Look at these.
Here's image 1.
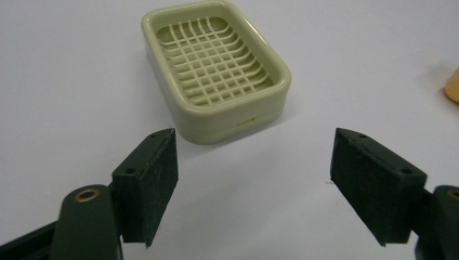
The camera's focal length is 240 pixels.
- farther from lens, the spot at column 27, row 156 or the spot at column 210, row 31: The spot at column 210, row 31.
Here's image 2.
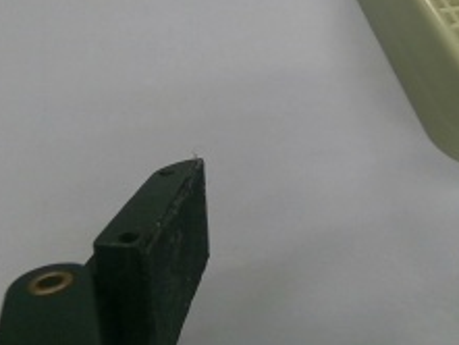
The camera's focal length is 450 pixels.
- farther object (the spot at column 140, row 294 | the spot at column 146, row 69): The spot at column 146, row 69.
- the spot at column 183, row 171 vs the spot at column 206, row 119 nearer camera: The spot at column 183, row 171.
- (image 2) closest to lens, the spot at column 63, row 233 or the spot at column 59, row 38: The spot at column 63, row 233.
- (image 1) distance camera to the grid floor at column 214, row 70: 0.19 m.
